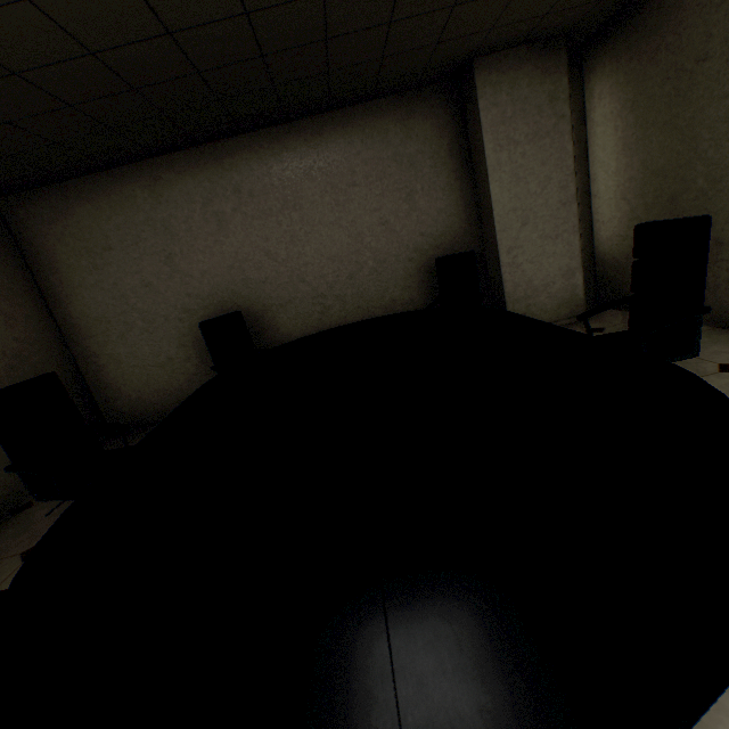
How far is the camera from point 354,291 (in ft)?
15.3

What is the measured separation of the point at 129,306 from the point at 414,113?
412 centimetres

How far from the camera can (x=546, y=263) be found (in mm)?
4348

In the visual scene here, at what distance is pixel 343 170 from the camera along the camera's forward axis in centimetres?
428

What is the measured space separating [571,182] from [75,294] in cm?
599

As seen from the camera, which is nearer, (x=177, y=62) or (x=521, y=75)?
(x=177, y=62)

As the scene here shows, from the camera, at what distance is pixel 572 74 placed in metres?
4.18

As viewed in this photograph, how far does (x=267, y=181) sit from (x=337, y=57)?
5.17 feet

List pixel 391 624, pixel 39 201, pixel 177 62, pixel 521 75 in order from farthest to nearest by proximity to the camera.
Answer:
pixel 39 201 > pixel 521 75 > pixel 177 62 > pixel 391 624

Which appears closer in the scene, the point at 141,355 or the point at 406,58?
the point at 406,58

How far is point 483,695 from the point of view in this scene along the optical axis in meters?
0.56

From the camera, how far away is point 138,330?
4.62 metres

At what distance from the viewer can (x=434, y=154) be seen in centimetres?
430

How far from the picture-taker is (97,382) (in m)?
4.76

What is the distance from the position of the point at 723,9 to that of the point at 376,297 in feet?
12.1

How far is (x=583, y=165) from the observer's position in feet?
14.6

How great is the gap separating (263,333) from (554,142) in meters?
4.01

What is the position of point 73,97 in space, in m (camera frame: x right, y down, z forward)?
(-2.13, -1.96, 2.67)

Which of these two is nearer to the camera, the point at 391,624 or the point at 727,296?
the point at 391,624

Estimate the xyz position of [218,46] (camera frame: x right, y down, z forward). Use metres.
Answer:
(-1.01, -2.20, 2.52)

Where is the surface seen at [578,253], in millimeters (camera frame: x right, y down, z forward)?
(2543, -1322, 4340)

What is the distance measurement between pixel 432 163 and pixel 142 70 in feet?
9.73

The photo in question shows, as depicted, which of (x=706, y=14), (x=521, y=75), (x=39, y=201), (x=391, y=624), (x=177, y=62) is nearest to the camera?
(x=391, y=624)
